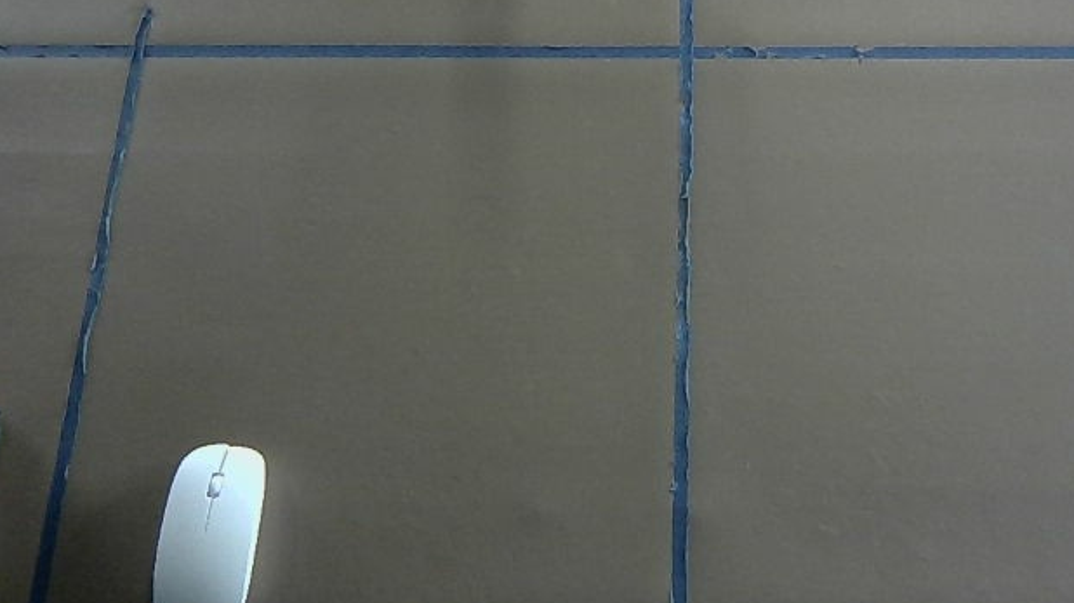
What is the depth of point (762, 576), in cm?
77.0
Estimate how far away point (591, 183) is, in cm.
86.3
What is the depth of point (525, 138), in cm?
87.4
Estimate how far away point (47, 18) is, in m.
0.903
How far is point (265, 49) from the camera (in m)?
0.897
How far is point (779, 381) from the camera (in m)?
0.814
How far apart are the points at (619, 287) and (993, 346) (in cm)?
25.9
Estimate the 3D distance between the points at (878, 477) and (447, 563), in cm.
28.3
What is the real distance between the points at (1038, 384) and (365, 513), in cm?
45.4
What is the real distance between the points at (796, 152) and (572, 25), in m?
0.194
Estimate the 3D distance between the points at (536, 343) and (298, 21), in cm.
31.0
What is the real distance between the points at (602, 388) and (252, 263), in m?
0.260
